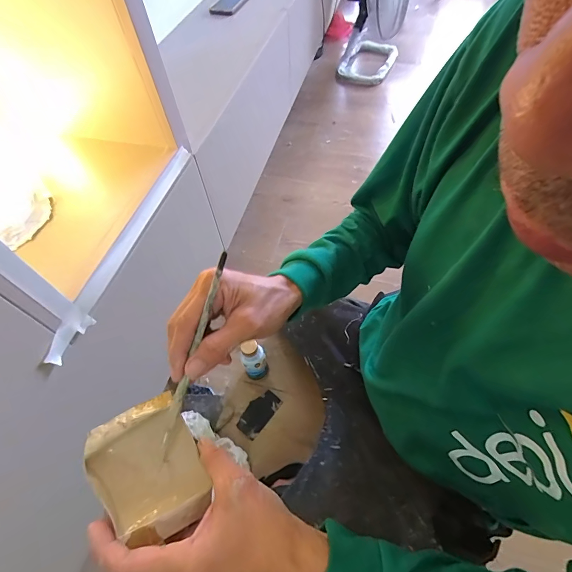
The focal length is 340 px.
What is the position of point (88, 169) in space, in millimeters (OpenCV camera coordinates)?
(-361, -212, 617)

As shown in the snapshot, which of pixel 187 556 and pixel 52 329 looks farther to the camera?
pixel 52 329

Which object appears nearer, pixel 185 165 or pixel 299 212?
pixel 185 165

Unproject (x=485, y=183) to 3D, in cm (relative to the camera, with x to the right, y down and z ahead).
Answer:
(14.2, -7.3, 24.0)

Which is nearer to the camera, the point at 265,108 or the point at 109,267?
the point at 109,267

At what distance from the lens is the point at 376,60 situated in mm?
1957

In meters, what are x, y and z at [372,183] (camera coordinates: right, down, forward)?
(0.102, -0.120, 0.397)

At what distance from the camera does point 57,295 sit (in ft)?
1.335

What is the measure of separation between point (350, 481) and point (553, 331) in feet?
1.099

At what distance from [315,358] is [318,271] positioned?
38.0 centimetres

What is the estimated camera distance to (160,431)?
0.964ft

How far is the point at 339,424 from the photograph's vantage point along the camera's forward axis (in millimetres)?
535

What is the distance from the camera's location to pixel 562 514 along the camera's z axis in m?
0.256

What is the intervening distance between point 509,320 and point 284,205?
3.634 ft

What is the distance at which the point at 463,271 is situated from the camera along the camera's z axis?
272 millimetres

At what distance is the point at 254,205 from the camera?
124.9 cm

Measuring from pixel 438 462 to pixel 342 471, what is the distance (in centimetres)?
12.6

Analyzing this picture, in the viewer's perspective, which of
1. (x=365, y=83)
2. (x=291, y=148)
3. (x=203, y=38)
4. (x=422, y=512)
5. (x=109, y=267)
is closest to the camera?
(x=422, y=512)

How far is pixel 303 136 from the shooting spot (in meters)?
1.507

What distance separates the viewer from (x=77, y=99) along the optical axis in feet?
2.145

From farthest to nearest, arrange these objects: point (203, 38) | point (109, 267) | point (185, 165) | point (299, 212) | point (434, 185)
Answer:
1. point (299, 212)
2. point (203, 38)
3. point (185, 165)
4. point (109, 267)
5. point (434, 185)

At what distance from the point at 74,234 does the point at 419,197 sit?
49.9cm

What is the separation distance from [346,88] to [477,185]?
178.1 centimetres
